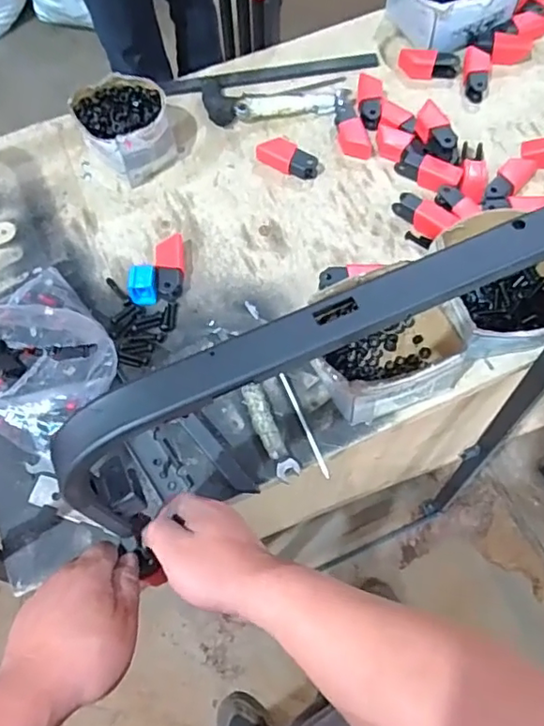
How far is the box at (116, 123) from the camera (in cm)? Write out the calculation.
Edges: (104, 79), (154, 174)
Real span parallel to the image plane ≈ 14.9 cm
Span in the image = √((154 − 104)² + (174 − 79)²) = 107 px
Focal length ≈ 570 px
Distance from the camera = focal length × real span ÷ span in the image = 570 × 14.9 ÷ 107 = 79.4 cm
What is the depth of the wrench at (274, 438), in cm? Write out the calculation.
Edges: (243, 386), (288, 480)
Real span parallel to the image plane ≈ 11.8 cm
Span in the image = √((288 − 243)² + (480 − 386)²) = 104 px
Distance from the camera = focal length × real span ÷ span in the image = 570 × 11.8 ÷ 104 = 64.7 cm
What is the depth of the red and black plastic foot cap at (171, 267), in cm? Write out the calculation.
Edges: (170, 235), (170, 301)
Real span parallel to the image plane ≈ 8.4 cm
Span in the image = 301 − 235 = 66 px
Distance from the camera = focal length × real span ÷ span in the image = 570 × 8.4 ÷ 66 = 72.5 cm
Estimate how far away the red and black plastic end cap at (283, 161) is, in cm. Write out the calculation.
Edges: (257, 145), (318, 175)
Real span parallel to the image plane ≈ 9.5 cm
Span in the image = √((318 − 257)² + (175 − 145)²) = 68 px
Distance from the camera = focal length × real span ÷ span in the image = 570 × 9.5 ÷ 68 = 79.6 cm
